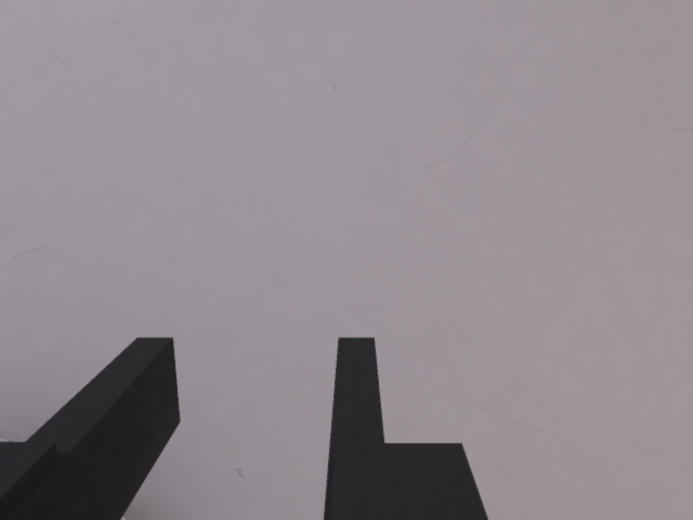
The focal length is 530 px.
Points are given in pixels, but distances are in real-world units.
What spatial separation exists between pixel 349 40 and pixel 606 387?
22.2 centimetres

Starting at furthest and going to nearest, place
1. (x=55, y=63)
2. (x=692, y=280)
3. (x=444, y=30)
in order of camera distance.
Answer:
(x=692, y=280), (x=444, y=30), (x=55, y=63)

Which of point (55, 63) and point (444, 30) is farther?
point (444, 30)

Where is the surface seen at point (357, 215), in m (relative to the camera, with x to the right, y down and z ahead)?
(0.005, -0.022, 0.254)

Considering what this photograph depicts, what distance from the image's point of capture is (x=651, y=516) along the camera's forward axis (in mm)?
289

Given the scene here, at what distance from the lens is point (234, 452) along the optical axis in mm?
244

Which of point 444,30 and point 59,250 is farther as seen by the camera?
point 444,30

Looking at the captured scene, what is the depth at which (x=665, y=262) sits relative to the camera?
0.288 meters

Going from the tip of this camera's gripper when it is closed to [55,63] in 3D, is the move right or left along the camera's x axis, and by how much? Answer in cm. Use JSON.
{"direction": "left", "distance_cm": 10.3}

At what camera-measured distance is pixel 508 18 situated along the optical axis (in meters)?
0.268

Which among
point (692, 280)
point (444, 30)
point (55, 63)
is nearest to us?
point (55, 63)

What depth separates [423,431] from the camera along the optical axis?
0.262 meters

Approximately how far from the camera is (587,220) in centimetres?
27.8

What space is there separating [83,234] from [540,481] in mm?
253

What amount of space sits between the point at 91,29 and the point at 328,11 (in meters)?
0.105

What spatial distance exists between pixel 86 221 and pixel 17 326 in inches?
2.07

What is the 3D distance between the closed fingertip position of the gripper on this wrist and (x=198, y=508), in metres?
0.147

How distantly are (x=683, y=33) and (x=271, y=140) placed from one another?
23.2 centimetres

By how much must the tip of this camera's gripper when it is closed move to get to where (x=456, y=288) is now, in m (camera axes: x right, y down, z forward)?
(0.076, -0.014, 0.134)

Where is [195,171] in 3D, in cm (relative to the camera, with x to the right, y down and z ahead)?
(-6.8, -4.0, 23.9)

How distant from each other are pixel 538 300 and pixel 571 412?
0.062 meters

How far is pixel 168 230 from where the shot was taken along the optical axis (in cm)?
23.7

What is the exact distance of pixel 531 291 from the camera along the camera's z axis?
27.3 cm

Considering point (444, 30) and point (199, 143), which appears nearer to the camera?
point (199, 143)

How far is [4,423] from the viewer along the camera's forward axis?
0.739 ft

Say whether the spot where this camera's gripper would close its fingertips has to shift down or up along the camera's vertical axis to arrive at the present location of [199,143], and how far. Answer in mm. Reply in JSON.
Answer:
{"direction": "up", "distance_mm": 81}

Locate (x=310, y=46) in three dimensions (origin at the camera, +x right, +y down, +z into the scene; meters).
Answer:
(-0.017, -0.100, 0.248)
